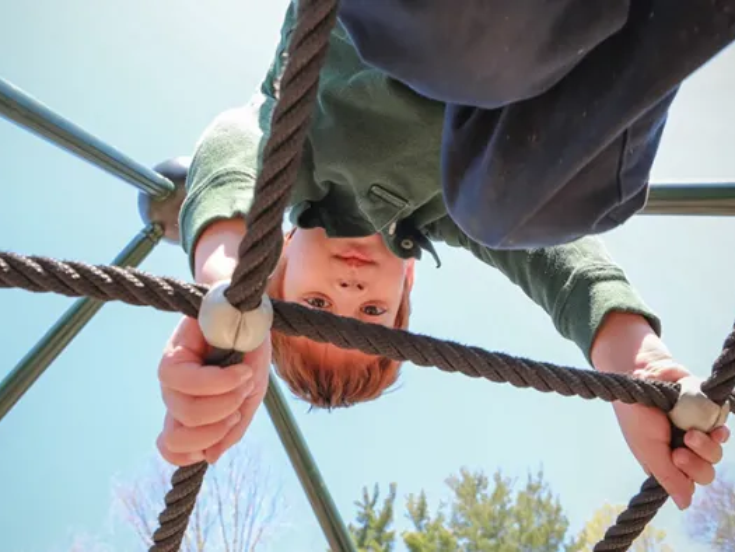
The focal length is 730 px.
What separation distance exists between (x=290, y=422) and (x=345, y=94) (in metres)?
0.62

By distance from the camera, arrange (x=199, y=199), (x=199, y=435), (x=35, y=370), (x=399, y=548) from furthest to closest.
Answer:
1. (x=399, y=548)
2. (x=35, y=370)
3. (x=199, y=199)
4. (x=199, y=435)

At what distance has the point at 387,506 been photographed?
8.11 ft

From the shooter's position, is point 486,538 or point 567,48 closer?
point 567,48

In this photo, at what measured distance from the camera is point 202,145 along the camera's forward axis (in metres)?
0.77

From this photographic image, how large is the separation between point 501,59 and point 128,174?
89 cm

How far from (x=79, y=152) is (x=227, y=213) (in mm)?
504

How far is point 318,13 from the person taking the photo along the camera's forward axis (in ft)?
1.15

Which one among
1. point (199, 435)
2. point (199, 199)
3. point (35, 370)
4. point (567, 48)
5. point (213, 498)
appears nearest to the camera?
point (567, 48)

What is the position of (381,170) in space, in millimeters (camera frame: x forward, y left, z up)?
(719, -14, 104)

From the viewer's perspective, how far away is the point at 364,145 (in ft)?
2.30

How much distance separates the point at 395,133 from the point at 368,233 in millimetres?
196

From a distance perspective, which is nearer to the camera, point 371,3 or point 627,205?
point 371,3

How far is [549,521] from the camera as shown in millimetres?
2581

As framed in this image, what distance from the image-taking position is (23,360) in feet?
3.61

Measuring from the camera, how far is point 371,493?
2415mm

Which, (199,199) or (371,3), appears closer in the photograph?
(371,3)

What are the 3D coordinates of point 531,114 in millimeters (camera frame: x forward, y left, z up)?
(436, -97, 96)

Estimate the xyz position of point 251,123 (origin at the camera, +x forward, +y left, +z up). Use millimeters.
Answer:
(777, 124, 162)

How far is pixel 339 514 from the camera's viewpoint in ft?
3.86

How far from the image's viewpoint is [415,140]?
2.28ft

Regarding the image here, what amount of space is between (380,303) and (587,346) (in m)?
0.26

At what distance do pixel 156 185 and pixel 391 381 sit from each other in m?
0.51
